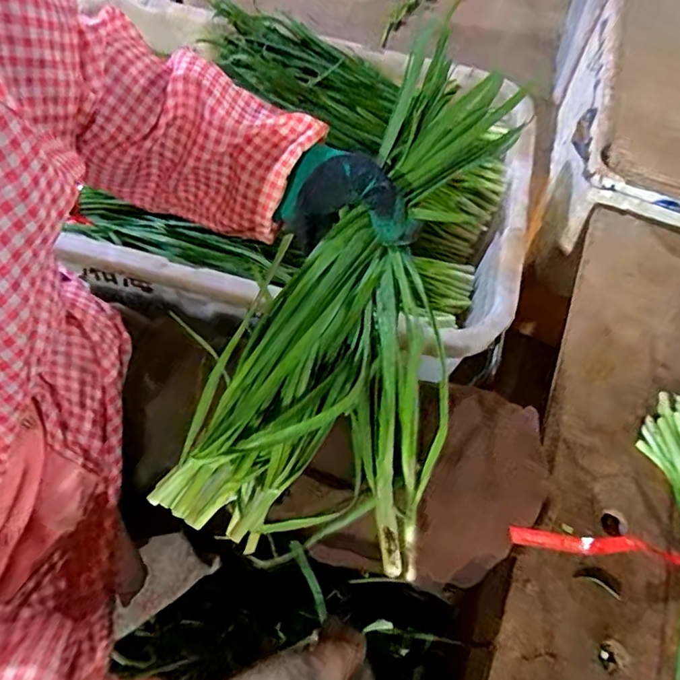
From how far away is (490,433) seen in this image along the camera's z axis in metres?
0.364

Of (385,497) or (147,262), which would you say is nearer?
(385,497)

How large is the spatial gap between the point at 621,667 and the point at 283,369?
32.2 cm

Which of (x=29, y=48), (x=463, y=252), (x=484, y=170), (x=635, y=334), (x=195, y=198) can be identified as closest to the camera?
(x=29, y=48)

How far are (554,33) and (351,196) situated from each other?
1442mm

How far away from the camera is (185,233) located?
2.115 ft

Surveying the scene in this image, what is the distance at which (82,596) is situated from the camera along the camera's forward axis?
38.2cm

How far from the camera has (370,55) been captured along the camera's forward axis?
0.765m

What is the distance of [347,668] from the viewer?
320 mm

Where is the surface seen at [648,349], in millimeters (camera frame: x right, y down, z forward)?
(303, 10, 532)

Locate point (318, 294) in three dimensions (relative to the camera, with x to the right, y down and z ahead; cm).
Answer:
(-1.5, -3.2, 38.0)

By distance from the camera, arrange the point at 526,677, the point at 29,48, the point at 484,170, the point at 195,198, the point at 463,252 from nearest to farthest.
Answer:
the point at 29,48
the point at 526,677
the point at 195,198
the point at 484,170
the point at 463,252

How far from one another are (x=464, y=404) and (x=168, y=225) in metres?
0.441

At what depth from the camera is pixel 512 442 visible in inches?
14.48

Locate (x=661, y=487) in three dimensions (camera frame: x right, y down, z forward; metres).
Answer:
(0.272, 0.124, 0.458)

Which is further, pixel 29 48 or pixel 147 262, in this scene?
pixel 147 262

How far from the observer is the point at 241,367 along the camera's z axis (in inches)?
14.25

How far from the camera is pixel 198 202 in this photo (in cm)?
44.4

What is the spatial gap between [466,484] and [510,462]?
3.3 cm

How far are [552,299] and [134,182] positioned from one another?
646mm

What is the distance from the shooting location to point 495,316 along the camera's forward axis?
558mm

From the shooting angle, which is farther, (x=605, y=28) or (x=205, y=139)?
(x=605, y=28)

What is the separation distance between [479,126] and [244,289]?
26.3cm
